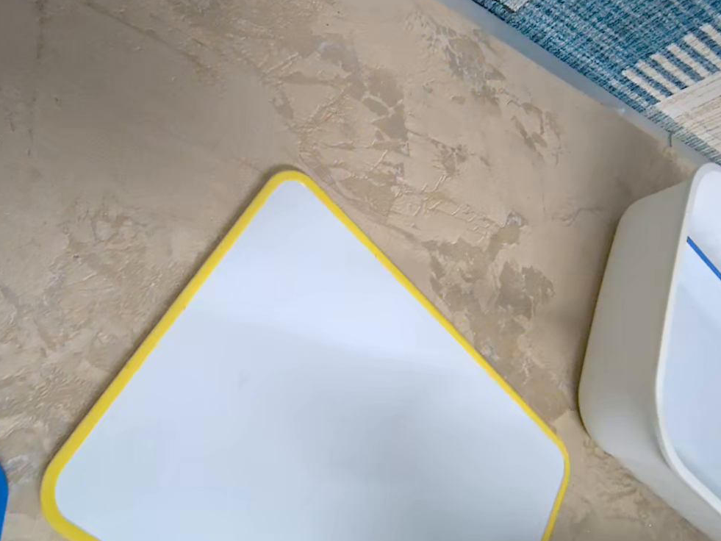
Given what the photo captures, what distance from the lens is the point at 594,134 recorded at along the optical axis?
47.6 cm

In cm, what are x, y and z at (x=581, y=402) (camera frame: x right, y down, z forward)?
(16.7, 9.6, 38.7)

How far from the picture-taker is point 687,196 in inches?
15.73

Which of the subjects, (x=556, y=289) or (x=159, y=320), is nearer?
(x=159, y=320)

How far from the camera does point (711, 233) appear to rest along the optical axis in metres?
0.502

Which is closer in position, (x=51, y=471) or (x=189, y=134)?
(x=51, y=471)

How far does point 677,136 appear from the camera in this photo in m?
0.591

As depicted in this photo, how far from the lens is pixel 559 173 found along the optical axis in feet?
1.426

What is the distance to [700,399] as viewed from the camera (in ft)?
1.568

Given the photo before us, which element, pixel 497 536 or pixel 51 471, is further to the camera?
pixel 497 536

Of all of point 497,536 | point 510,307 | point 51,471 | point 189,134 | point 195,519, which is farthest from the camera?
point 510,307

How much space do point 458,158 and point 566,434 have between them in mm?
213

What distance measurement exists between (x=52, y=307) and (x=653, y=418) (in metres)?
0.362

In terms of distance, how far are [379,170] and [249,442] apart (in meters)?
0.180

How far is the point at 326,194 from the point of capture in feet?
1.005

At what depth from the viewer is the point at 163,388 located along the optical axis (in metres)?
0.235

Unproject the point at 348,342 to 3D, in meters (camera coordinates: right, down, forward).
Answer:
(-0.009, 0.041, 0.295)

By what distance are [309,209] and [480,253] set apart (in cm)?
13.8

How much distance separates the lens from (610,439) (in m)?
0.372

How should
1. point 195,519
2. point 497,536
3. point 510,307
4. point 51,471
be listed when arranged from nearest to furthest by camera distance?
point 51,471 < point 195,519 < point 497,536 < point 510,307

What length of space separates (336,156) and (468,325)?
14.1cm

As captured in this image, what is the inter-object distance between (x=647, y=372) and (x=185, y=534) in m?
0.305

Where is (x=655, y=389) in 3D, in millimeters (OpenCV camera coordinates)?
(193, 75, 337)
